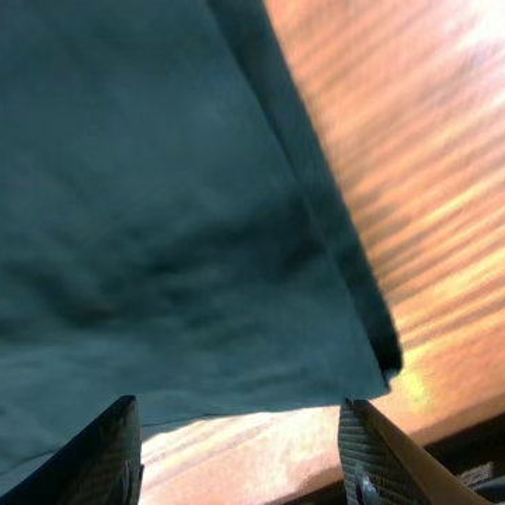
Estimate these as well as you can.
> Distance and direction, both horizontal and vertical, from the gripper's aim to the dark cloth located at [84, 247] in mm? Answer in a sentence.
Move 48 mm left and 18 mm up to align with the dark cloth located at [84, 247].
> What's the depth of the dark cloth located at [84, 247] in this frame in mm? Tell me briefly.
130 mm, roughly.
